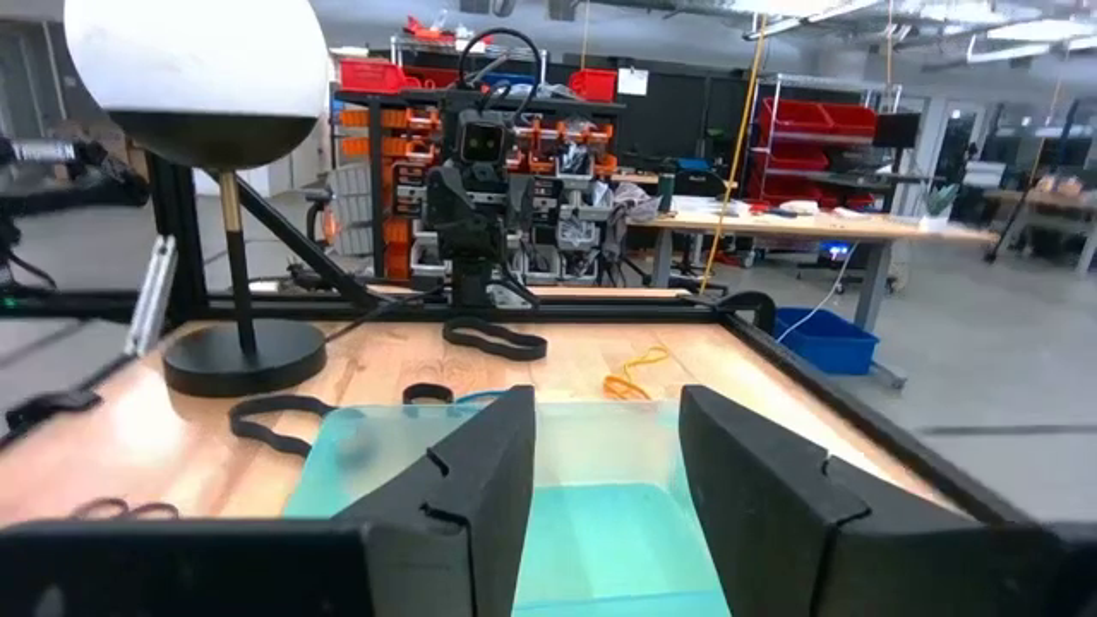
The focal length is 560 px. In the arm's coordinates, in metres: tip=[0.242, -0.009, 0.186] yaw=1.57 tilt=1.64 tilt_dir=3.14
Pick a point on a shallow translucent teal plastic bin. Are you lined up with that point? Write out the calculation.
Shallow translucent teal plastic bin: at (614, 554)
Spot straight below the gripper: below the picture
Gap right in the picture: about 0.042 m
Gap up in the picture: about 0.196 m
Picture right, in the arm's axes = (cos(yaw), sin(yaw)) = (cos(1.57), sin(1.57)) = (0.001, 1.000)
Picture up, in the arm's axes = (-sin(yaw), cos(yaw)) = (-1.000, 0.001)
Move = gap right * picture right + gap up * picture up = 0.042 * (0.001, 1.000) + 0.196 * (-1.000, 0.001) = (-0.196, 0.042) m
Target = tip + move = (0.242, -0.009) + (-0.196, 0.042) = (0.046, 0.033) m
Distance to move = sqrt((-0.196)^2 + 0.042^2) = 0.200 m
Lined up (within 0.02 m)? 0.200 >= 0.02, so no
